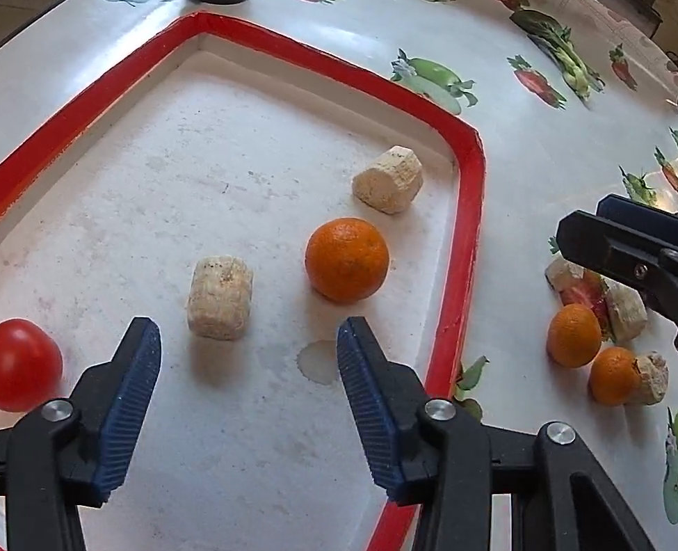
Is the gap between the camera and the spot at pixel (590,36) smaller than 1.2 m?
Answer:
Yep.
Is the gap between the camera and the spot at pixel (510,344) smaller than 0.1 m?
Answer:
Nope.
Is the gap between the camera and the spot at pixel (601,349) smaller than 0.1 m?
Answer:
Nope.
